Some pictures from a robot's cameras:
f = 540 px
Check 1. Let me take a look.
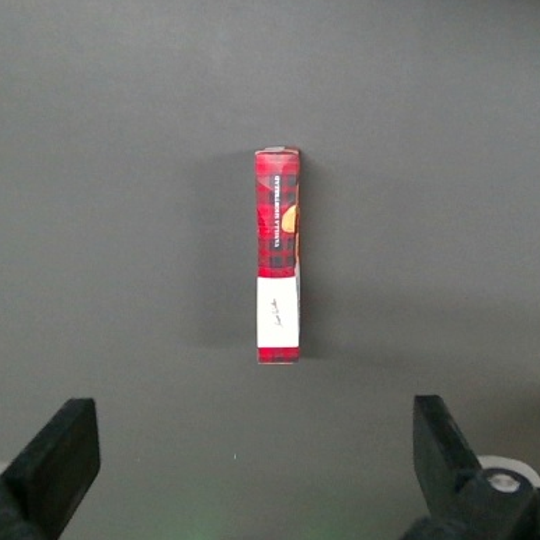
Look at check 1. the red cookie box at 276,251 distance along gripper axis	36.1 cm
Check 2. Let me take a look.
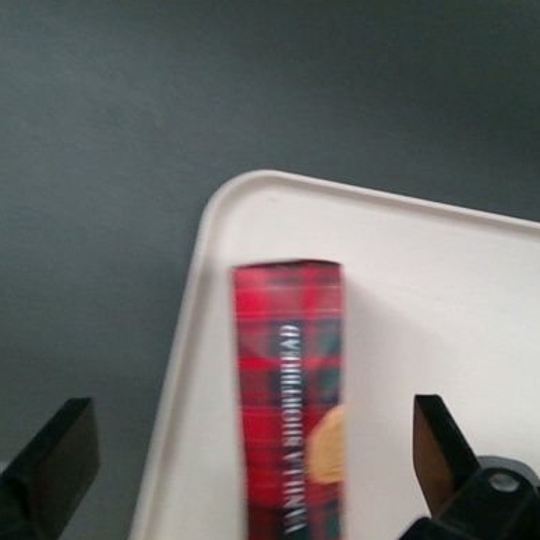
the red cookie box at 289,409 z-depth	19.2 cm
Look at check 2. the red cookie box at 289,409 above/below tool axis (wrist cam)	Down by 1.7 cm
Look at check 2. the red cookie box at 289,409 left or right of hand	Right
